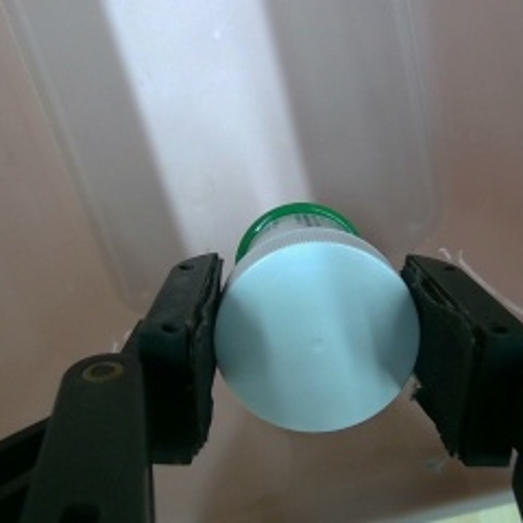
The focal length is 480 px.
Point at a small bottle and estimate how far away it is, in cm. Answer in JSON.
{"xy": [314, 341], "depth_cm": 8.3}
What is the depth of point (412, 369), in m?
0.086
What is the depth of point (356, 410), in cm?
8.6
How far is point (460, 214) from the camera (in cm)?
19.9
